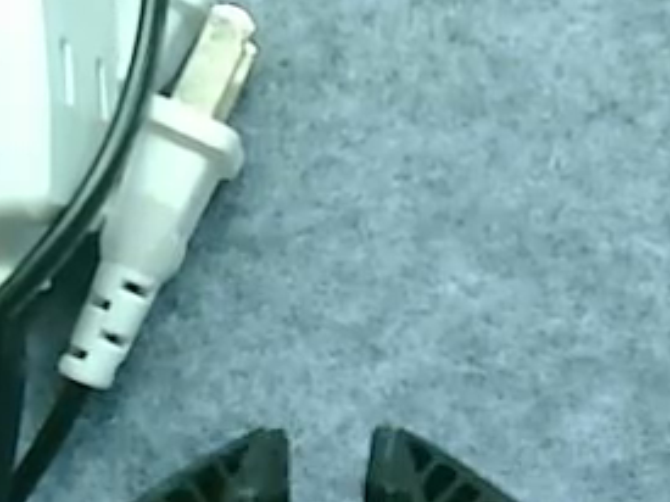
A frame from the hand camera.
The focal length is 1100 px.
> what depth is point 376,76 at
16.7cm.
> what depth is point 252,481 at
11.7cm.
> what depth is point 600,347 at
15.9cm.
> what depth is point 208,108 at
15.6cm.
> what depth is point 473,427 at
15.7cm.
> what depth is point 571,464 at
15.6cm.
> For the log: distance between point 571,464 and point 615,498?
0.8cm.
